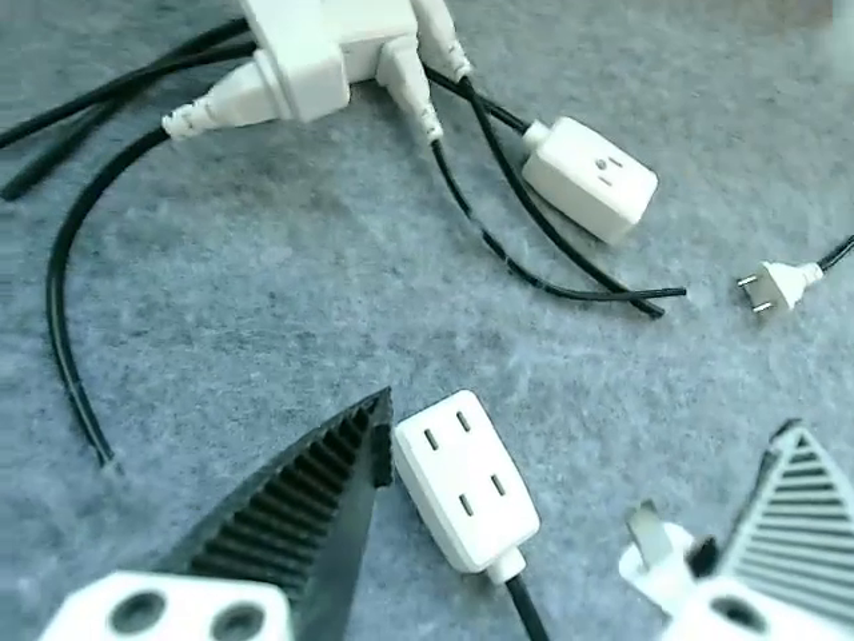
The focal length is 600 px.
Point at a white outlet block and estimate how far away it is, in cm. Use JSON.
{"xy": [467, 478], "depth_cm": 18.3}
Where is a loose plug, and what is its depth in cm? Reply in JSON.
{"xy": [773, 283], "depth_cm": 25.4}
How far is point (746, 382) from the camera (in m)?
0.247
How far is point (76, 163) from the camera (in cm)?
21.8
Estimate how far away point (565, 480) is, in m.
0.212
